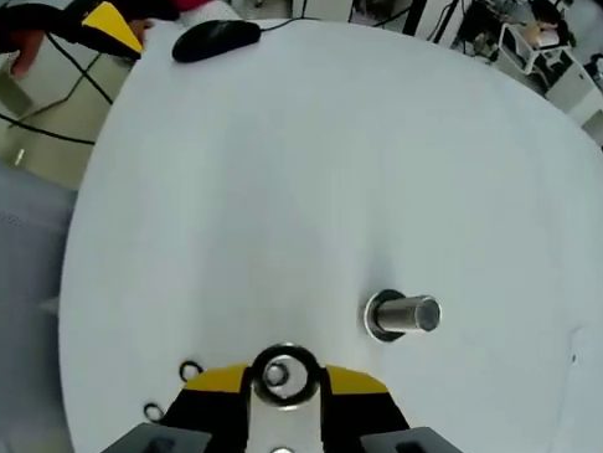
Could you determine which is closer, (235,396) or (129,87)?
(235,396)

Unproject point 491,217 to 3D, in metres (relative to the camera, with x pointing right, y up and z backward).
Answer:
(0.188, 0.014, -0.211)

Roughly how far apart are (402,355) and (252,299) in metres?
0.12

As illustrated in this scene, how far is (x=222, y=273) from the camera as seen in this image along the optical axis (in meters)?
0.18

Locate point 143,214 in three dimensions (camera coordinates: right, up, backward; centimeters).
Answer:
(-12.7, 1.3, -18.7)

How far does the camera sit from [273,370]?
0.16 metres

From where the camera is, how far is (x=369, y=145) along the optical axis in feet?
0.73

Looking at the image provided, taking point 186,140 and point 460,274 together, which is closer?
point 460,274

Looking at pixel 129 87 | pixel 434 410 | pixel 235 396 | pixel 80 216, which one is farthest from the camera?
pixel 129 87

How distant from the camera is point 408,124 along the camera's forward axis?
23.6 centimetres

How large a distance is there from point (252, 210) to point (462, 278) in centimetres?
17.9

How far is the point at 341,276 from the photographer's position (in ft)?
0.60

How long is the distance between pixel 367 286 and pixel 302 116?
0.16 meters

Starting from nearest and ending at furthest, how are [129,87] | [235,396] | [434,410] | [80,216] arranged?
[235,396] < [434,410] < [80,216] < [129,87]

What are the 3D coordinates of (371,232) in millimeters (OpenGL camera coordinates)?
(53, -4, -194)

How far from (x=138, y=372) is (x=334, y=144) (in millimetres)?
243

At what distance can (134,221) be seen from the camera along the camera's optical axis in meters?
0.18

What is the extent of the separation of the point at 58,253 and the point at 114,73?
1.69 m

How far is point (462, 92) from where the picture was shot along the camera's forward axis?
27.1 centimetres

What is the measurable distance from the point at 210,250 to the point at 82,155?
1572 mm

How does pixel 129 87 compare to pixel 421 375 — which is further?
pixel 129 87

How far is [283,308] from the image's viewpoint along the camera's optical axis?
6.76 inches

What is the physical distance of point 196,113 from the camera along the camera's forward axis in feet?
0.73
